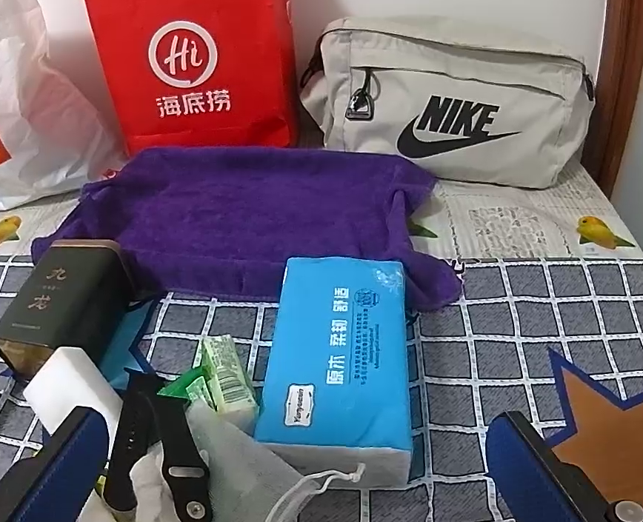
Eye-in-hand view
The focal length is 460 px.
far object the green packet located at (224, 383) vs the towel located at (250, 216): The towel.
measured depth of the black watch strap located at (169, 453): 22.4 centimeters.
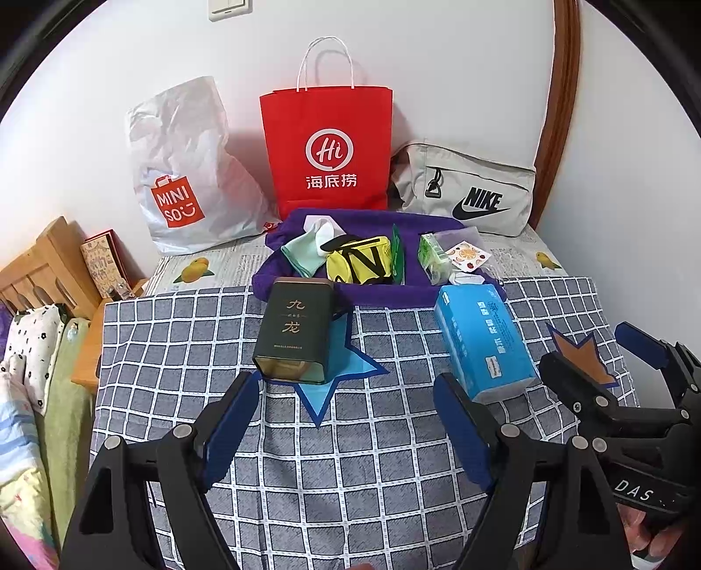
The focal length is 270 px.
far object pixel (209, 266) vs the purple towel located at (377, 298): Pixel (209, 266).
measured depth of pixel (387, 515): 21.5 centimeters.
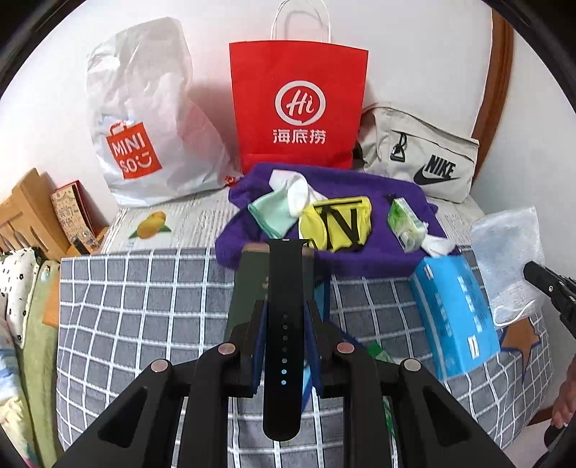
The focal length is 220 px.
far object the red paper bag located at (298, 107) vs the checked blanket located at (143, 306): The red paper bag.
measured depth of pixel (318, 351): 7.9 centimeters.
